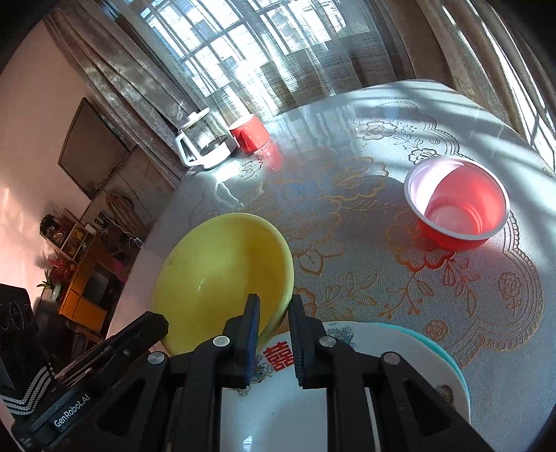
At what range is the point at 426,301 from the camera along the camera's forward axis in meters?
0.153

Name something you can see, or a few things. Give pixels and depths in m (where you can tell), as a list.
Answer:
- red bowl (458, 205)
- white plate (278, 410): 0.135 m
- teal plate (456, 367)

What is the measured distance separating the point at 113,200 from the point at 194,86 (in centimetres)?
133.3

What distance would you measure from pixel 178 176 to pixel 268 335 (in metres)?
1.339

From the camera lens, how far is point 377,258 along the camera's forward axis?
20.6 centimetres

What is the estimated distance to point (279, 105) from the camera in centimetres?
89.6

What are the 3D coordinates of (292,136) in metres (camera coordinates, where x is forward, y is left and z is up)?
(0.488, -0.048, 0.265)

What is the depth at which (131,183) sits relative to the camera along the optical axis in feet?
4.609

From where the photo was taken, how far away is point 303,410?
0.423ft

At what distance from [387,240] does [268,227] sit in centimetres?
14.6

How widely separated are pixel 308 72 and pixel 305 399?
1037 millimetres

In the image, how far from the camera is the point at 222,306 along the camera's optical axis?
0.556 feet

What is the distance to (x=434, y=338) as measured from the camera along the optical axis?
13.0cm

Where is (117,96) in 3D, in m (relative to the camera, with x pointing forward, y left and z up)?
(0.716, 0.849, 0.799)

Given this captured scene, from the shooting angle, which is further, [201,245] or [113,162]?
[113,162]

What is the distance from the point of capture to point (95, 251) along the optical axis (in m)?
1.979

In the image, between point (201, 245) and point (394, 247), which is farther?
point (394, 247)

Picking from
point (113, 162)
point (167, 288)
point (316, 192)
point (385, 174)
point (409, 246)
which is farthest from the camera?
point (113, 162)
